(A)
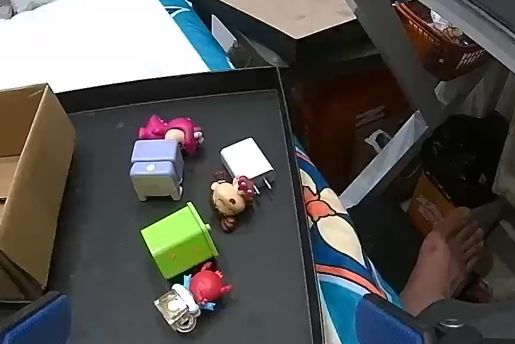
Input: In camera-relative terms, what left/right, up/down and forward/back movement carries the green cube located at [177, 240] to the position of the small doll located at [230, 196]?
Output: 45 mm right, 35 mm up and 41 mm forward
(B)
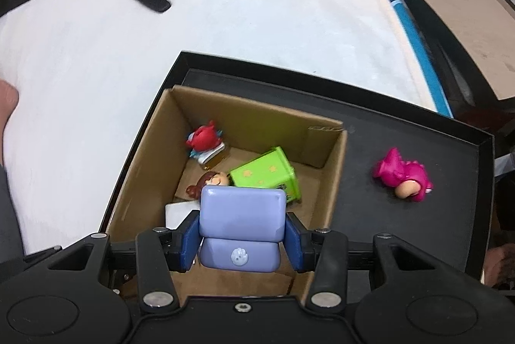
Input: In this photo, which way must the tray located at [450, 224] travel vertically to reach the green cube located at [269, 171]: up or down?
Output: up
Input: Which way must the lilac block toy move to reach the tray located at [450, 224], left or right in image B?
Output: right
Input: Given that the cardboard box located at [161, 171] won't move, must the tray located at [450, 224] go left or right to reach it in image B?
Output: left
